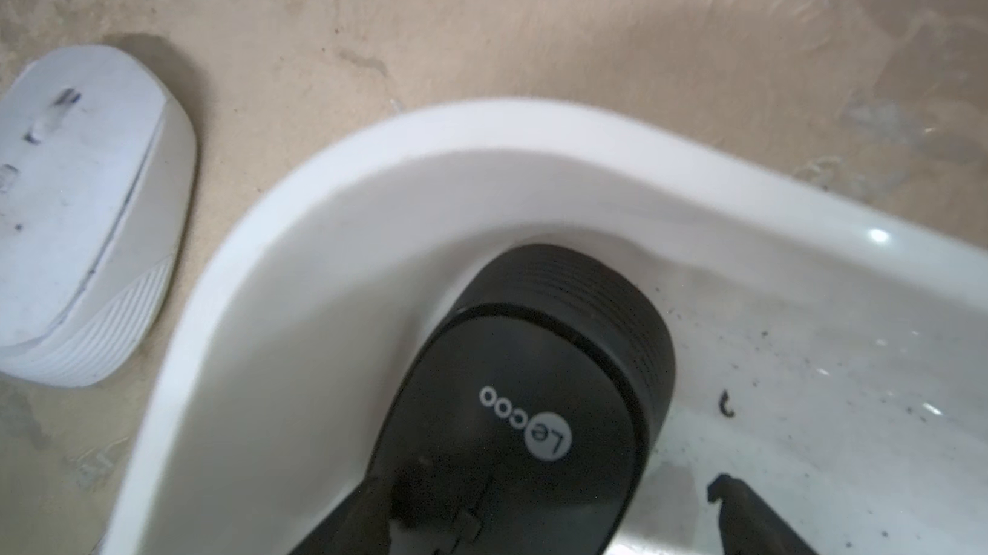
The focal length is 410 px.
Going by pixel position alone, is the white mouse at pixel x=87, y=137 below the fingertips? No.
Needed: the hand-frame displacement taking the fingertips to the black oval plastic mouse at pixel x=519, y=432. I'd say 8 millimeters to the left, 23 millimeters up and 1 millimeter back.
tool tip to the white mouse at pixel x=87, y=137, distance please About 159 millimeters.
